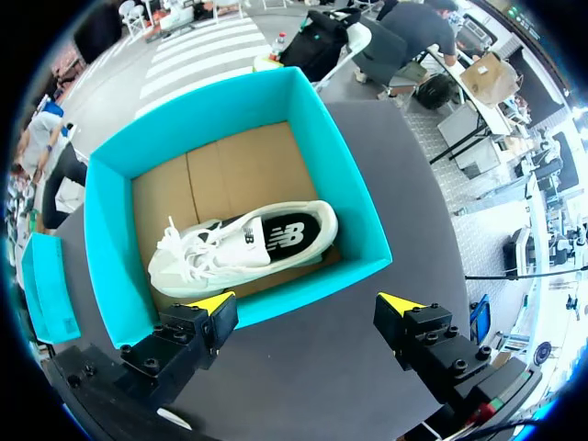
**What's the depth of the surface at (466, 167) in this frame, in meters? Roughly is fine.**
1.44 m.

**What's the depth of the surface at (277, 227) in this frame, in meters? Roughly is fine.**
0.26 m.

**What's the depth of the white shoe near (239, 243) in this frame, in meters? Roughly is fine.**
0.20 m.

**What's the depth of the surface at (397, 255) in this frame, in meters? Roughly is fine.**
0.34 m.

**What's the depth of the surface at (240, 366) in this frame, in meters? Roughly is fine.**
0.26 m.

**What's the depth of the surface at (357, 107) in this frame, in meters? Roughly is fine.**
0.40 m.

